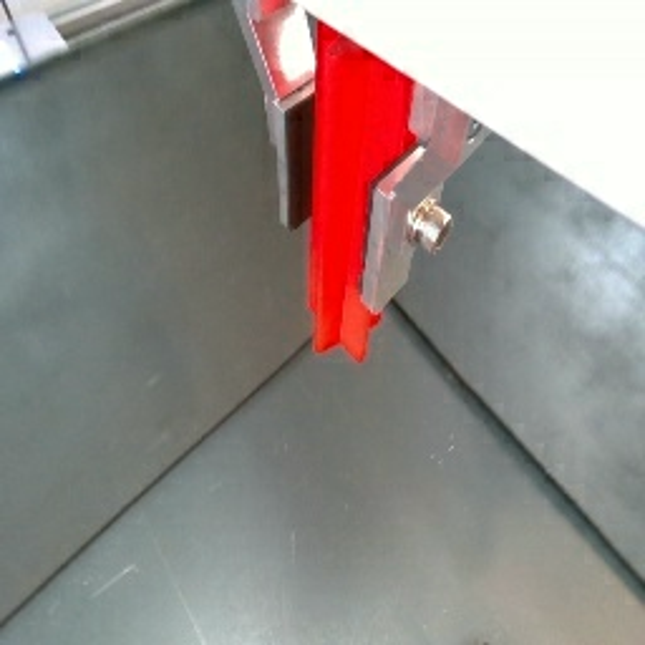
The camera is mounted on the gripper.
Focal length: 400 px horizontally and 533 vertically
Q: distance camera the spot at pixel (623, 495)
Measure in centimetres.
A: Around 28.3 centimetres.
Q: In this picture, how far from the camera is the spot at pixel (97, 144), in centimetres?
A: Looks like 25.3 centimetres.
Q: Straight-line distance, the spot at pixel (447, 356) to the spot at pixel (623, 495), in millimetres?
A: Roughly 144 millimetres.
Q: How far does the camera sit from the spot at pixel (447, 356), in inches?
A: It's about 13.7 inches away.
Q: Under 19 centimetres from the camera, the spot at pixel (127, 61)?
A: no
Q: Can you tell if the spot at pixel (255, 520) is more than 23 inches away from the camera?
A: no
